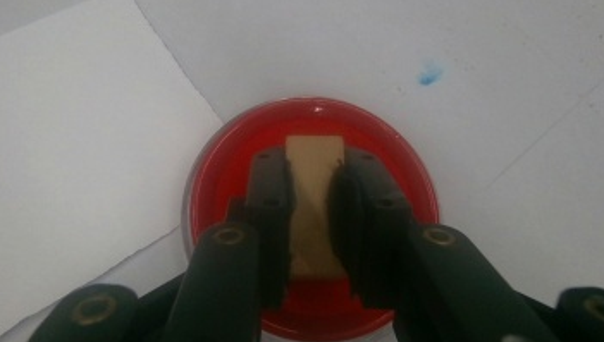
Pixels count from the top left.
Check whether the paper sheet near (47,150) lies at a greater depth than the tan block near (314,183).
(A) No (B) Yes
(B)
Tell me the distance from the viewpoint to the surface at (343,241).
(A) 1.9 centimetres (B) 5.5 centimetres (C) 3.2 centimetres (D) 9.2 centimetres
(D)
How far away does the surface at (93,268) sit from the point where this was shot?
(A) 43.8 centimetres (B) 11.1 centimetres (C) 22.1 centimetres
(B)
Guess how far the surface at (541,141) is from the lens.
(A) 14.9 centimetres (B) 23.6 centimetres (C) 9.5 centimetres (D) 6.0 centimetres
(A)
Pick the nearer of the surface at (603,33) and the surface at (260,215).
(A) the surface at (603,33) (B) the surface at (260,215)
(B)
How far is the tan block near (314,183) from the paper sheet near (47,150)?
(A) 28.5 centimetres (B) 13.6 centimetres (C) 9.4 centimetres (D) 19.7 centimetres
(C)
camera to the surface at (88,255) distance pls
(A) 49.9 centimetres (B) 5.3 centimetres (C) 11.2 centimetres (D) 23.7 centimetres
(C)
Give the depth of the surface at (145,143) relative to the camera.
(A) 12.8 centimetres (B) 22.6 centimetres
(A)
